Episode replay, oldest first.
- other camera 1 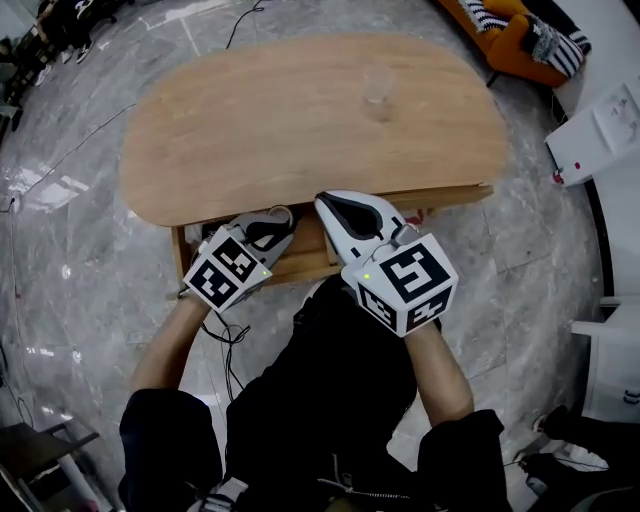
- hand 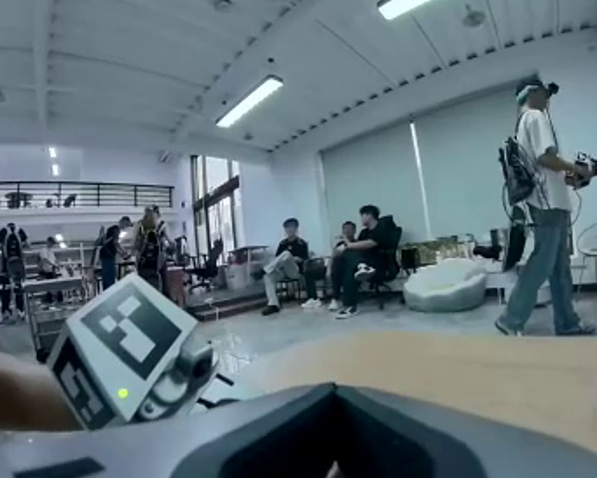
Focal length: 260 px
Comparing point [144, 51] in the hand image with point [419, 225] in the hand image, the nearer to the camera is point [144, 51] in the hand image.
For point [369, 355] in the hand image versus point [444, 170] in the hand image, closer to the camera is point [369, 355] in the hand image.
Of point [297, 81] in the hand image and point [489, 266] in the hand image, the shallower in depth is point [489, 266] in the hand image.
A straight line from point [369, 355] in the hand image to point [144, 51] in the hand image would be 3.21 metres long.
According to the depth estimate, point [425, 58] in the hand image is 2.53 metres from the camera.
